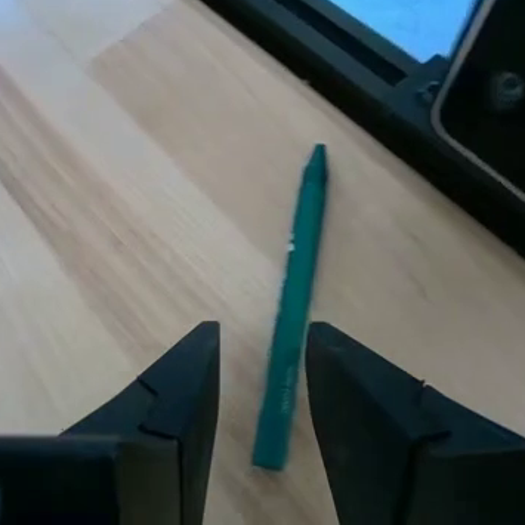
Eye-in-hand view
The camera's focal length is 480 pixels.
fingertip plane to the green crayon: 1.5 cm
the green crayon horizontal offset from tool tip: 0.8 cm to the right
